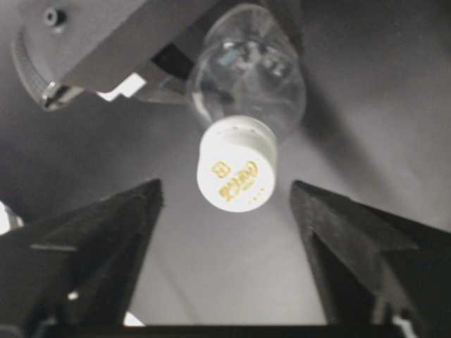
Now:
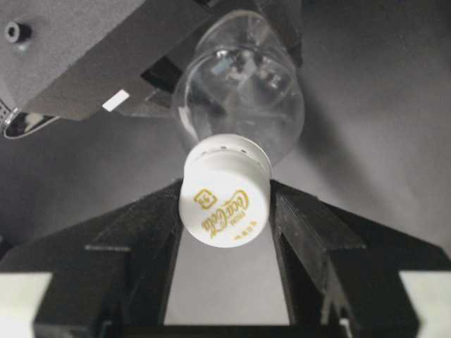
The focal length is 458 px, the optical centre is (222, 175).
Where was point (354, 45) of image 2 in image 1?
[352, 34]
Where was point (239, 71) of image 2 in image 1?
[245, 60]
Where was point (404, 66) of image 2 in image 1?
[401, 53]
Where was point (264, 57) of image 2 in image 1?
[268, 47]
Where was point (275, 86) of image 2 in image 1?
[279, 74]
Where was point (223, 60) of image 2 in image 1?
[231, 51]
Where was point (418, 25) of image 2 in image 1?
[413, 13]
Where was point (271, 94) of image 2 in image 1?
[275, 81]
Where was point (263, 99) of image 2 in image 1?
[264, 86]
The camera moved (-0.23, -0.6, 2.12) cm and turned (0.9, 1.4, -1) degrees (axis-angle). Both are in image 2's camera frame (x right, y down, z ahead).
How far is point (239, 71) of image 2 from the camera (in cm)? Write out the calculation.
Match in image 1: (245, 60)
Lens distortion: small
Without the rotation = (245, 60) rotated by (-0.9, -1.4, 1) degrees = (236, 68)
Shift in x = 236 - 239 = -3 px, too small to triangulate
Depth: about 21.3 cm
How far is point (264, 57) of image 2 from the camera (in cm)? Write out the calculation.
Match in image 1: (268, 47)
Lens distortion: small
Without the rotation = (268, 47) rotated by (-0.9, -1.4, 1) degrees = (259, 56)
Shift in x = 259 - 264 = -5 px, too small to triangulate
Depth: about 21.9 cm
